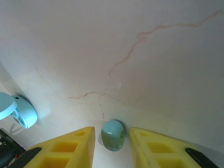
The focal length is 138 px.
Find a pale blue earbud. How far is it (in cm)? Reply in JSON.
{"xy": [112, 135], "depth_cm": 8.4}
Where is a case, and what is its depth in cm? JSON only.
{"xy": [22, 113], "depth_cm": 16.6}
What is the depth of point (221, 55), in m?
0.047
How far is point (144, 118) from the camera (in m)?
0.079
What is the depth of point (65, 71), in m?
0.104
